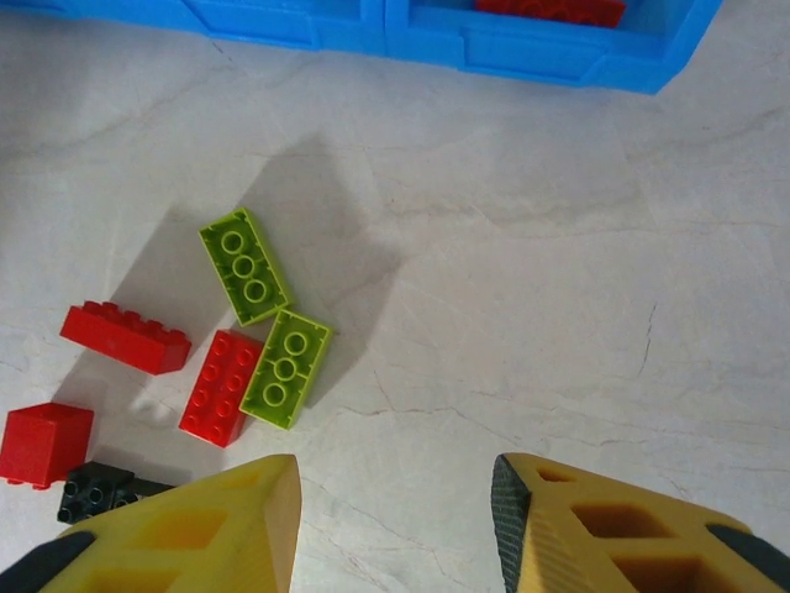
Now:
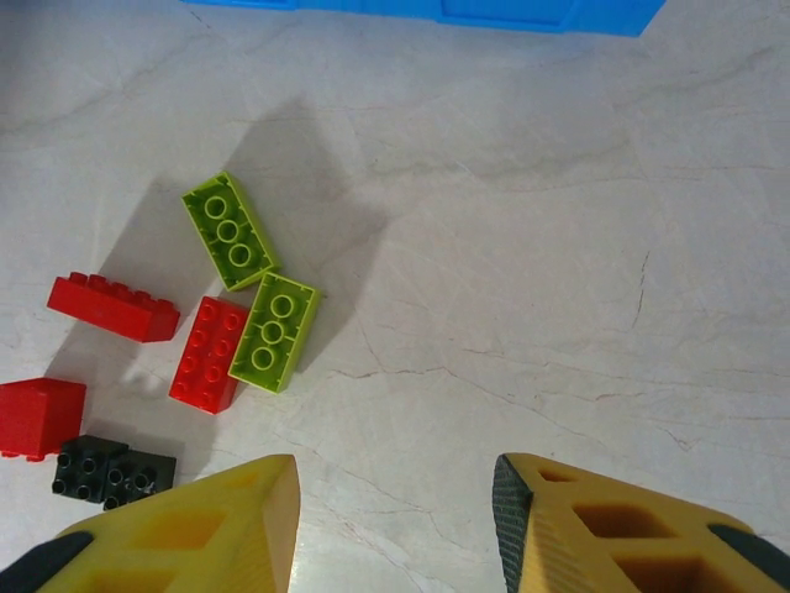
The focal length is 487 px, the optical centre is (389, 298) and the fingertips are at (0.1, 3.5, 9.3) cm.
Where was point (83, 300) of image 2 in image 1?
[97, 331]
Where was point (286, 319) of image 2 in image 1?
[299, 356]
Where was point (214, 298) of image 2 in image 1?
[227, 332]
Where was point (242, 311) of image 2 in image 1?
[255, 347]
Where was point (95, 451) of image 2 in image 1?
[102, 480]
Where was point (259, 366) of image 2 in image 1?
[271, 402]
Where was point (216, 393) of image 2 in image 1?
[226, 427]
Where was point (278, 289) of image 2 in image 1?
[292, 326]
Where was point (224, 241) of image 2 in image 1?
[239, 276]
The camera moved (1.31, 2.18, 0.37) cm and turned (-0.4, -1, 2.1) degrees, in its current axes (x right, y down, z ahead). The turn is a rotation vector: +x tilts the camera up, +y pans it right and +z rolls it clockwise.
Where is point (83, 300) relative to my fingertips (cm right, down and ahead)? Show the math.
In image 1: (97, 331)
Lens distortion: small
Corrected for the turn = (97, 331) rotated by (0.4, 1, -2.1) degrees = (110, 338)
Parallax in y = 338 − 300 = 38 px
Pixels from centre = 338 − 298 = 40 px
Depth = (focal length × move down − pixels from centre × move ahead) ÷ parallax = (487 × 2.18 − 40 × 0.37) ÷ 38 = (1061.66 − 14.8) ÷ 38 = 1046.86 ÷ 38 = 27.5 cm
Right of the camera ≈ -17.5 cm
Down from the camera ≈ 0.1 cm
From the fingertips = (right, down, depth) − fingertips = (-17.5, 0.1, 27.5) − (0.1, 3.5, 9.3) = (-17.6, -3.4, 18.2) cm
Between the fingers? no
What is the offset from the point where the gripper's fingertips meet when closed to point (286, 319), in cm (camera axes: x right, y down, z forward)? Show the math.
In image 1: (299, 356)
Lens distortion: small
Corrected for the turn = (299, 356) rotated by (0.4, 1, -2.1) degrees = (310, 355)
Parallax in y = 355 − 319 = 36 px
Pixels from centre = 355 − 298 = 57 px
Depth = (focal length × move down − pixels from centre × move ahead) ÷ parallax = (487 × 2.18 − 57 × 0.37) ÷ 36 = (1061.66 − 21.09) ÷ 36 = 1040.57 ÷ 36 = 28.9 cm
Right of the camera = (x − centre x) × depth ÷ focal length = (286 − 389) × 28.9 ÷ 487 = -6.1 cm
Down from the camera = (y − centre y) × depth ÷ focal length = (319 − 298) × 28.9 ÷ 487 = 1.2 cm
From the fingertips = (right, down, depth) − fingertips = (-6.1, 1.2, 28.9) − (0.1, 3.5, 9.3) = (-6.2, -2.3, 19.6) cm
Between the fingers? no
